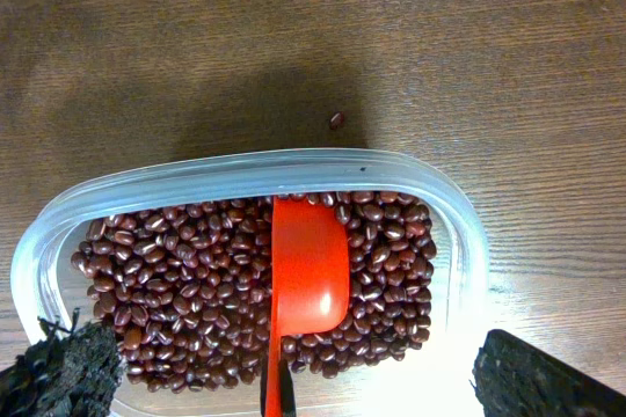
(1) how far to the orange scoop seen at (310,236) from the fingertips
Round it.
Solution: Roughly 5cm
